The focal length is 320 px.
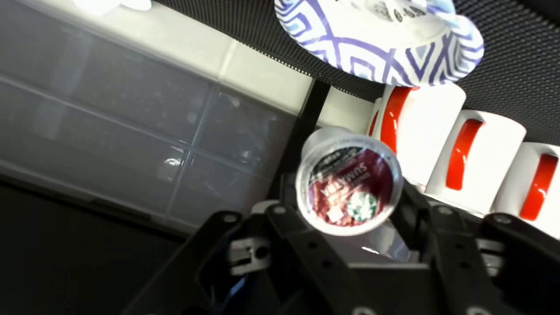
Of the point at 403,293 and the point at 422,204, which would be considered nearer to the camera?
the point at 403,293

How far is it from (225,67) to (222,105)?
54 millimetres

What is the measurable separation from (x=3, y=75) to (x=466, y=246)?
531mm

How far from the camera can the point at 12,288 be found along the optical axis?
318mm

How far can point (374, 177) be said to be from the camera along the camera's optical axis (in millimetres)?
151

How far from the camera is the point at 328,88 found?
1.563ft

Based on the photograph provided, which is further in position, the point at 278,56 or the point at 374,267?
the point at 278,56

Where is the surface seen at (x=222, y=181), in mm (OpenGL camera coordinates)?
(-87, -34, -474)

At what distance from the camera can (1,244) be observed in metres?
0.340

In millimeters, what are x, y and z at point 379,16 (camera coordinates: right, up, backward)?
(78, 114, -257)

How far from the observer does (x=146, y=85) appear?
44.2 centimetres

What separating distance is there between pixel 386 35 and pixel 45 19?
42.1 centimetres

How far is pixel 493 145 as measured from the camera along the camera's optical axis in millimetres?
363

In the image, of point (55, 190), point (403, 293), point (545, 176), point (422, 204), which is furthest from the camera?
point (55, 190)

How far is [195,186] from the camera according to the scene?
1.529ft

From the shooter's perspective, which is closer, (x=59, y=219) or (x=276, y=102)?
(x=59, y=219)

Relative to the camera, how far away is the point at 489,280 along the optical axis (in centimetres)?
8.0

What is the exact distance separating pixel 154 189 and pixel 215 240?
1.265 feet

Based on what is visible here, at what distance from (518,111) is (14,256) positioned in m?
0.548

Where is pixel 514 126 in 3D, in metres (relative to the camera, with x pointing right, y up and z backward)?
(0.264, 0.037, -0.365)

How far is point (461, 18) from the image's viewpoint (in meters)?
0.176

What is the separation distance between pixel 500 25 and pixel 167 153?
15.68 inches

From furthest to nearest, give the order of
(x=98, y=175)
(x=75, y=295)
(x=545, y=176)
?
(x=98, y=175) > (x=545, y=176) > (x=75, y=295)
